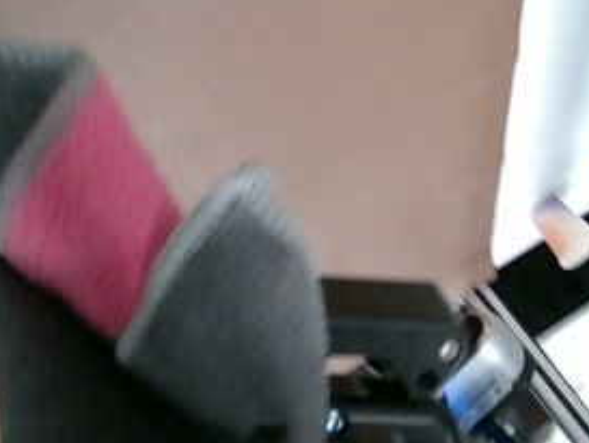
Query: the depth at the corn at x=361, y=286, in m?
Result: not found
Query: Point to any cloth, then give the depth in m.
Result: x=115, y=249, 0.174 m
